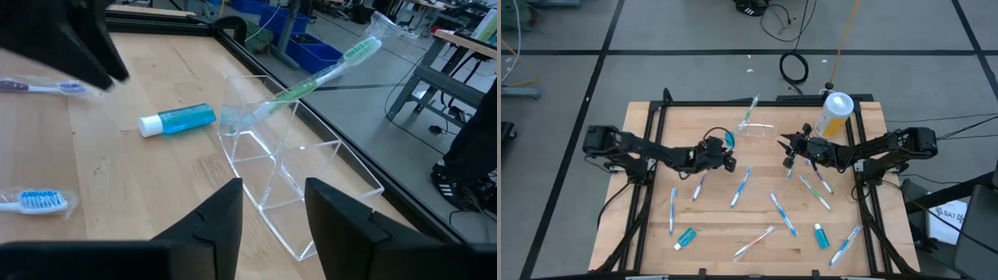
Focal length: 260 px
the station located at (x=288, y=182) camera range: 0.295 m
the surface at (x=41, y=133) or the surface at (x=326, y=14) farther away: The surface at (x=326, y=14)
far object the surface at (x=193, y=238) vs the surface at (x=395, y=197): The surface at (x=395, y=197)
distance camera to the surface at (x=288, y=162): 0.322 m
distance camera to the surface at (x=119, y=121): 0.310 m
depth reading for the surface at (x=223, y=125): 0.347 m
